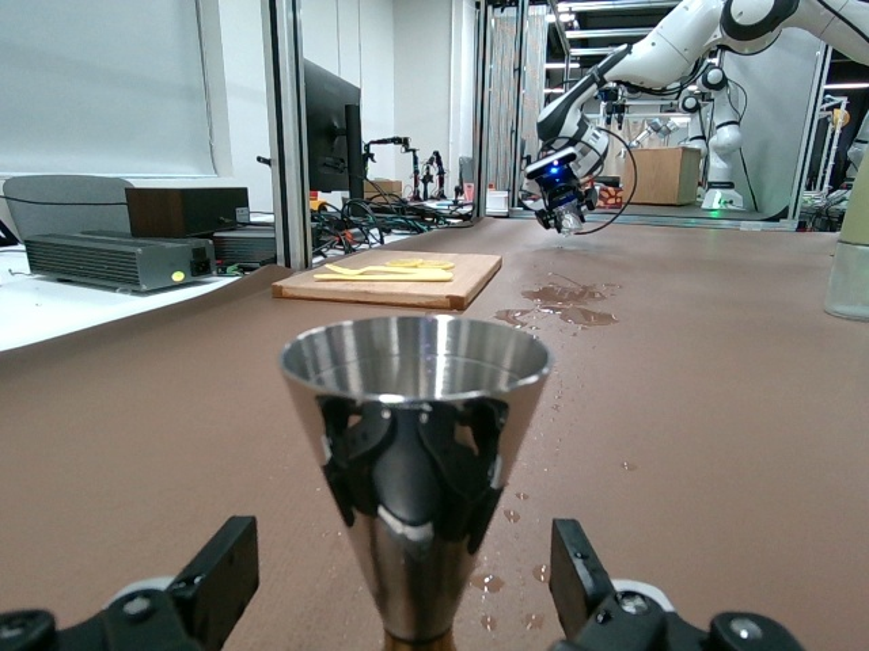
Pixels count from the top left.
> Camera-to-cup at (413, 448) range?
0.082 metres.
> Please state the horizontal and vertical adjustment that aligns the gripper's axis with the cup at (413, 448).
Right by 0.006 metres; up by 0.051 metres.
